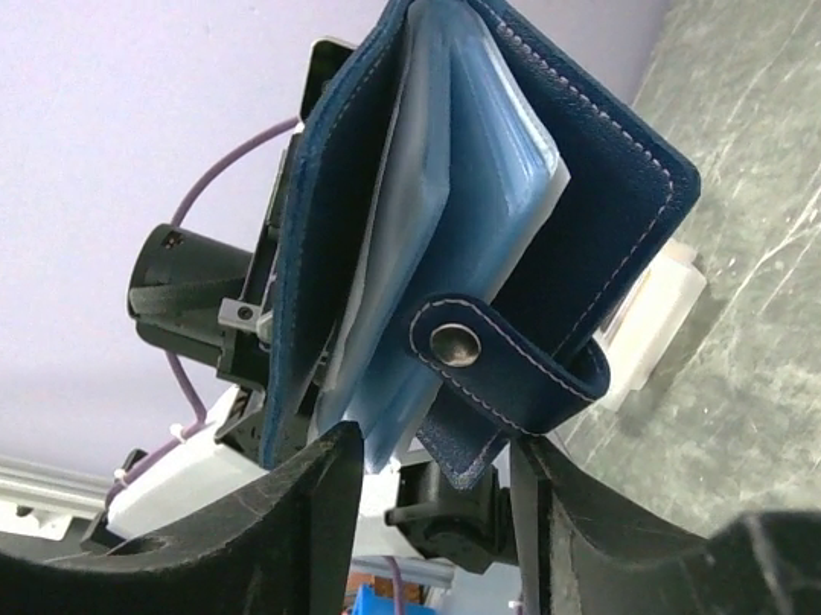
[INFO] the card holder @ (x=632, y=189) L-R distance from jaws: 34 mm to the right.
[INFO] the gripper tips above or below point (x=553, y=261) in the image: Below.
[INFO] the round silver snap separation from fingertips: 41 mm.
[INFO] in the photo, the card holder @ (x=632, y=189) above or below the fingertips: Above.
